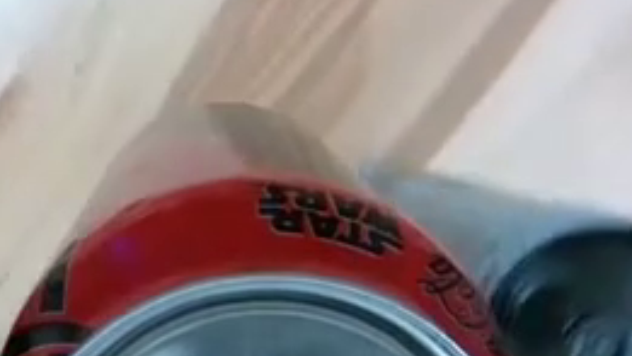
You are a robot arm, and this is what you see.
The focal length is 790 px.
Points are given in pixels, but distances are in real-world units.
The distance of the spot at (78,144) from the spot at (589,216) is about 19.3cm.
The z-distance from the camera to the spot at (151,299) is 7.7cm.
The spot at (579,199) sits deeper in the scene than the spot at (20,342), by 26.3cm.
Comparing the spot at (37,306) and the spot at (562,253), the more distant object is the spot at (562,253).
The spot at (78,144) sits 29.9cm from the camera.
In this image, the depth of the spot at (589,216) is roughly 18.1cm.
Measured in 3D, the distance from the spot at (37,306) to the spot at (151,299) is 1.8cm.
